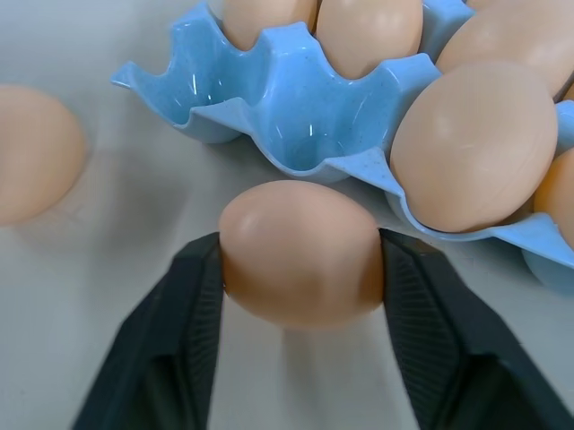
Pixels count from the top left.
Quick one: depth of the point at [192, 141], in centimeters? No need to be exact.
15 cm
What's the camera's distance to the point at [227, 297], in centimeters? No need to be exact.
11 cm
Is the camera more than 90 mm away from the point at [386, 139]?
yes
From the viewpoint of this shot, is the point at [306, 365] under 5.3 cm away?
no
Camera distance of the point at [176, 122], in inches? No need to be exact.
5 in
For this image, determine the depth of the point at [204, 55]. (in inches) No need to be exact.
6 in
